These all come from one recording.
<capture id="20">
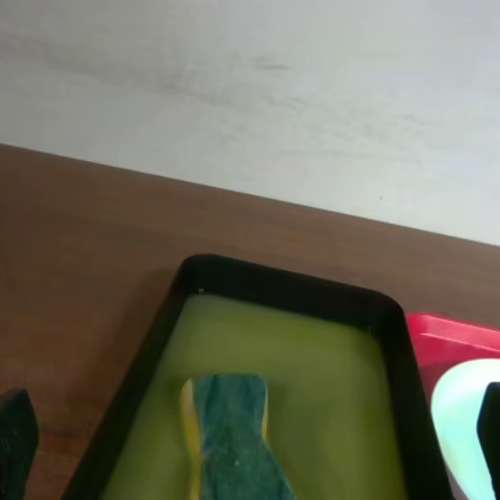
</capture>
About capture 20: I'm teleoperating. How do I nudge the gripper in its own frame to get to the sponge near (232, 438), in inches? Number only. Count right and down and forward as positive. [-0.7, 5.7, 4.7]
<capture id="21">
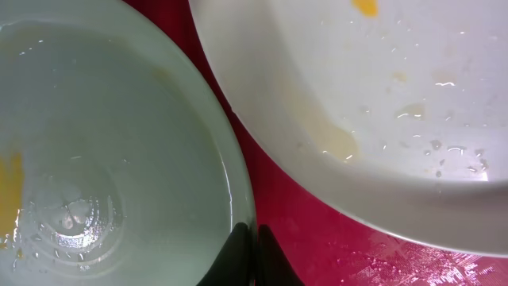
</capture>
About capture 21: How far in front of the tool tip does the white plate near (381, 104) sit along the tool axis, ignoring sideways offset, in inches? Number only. 0.7
